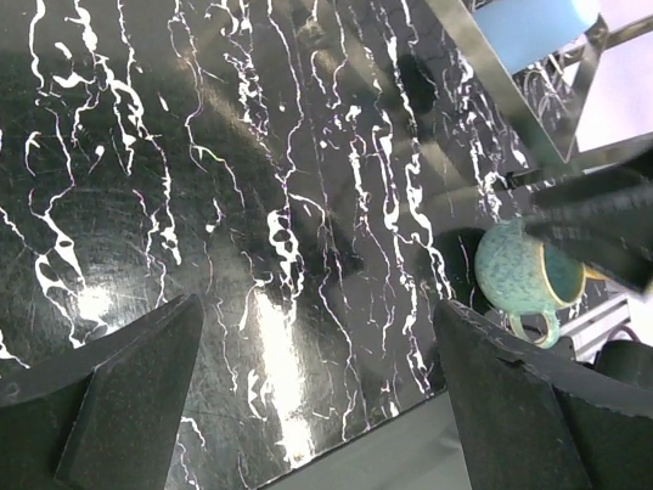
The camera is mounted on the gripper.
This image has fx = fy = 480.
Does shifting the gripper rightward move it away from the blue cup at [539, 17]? No.
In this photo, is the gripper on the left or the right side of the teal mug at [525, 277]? Left.
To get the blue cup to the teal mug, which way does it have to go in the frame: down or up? Down.
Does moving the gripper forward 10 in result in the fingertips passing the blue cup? No.
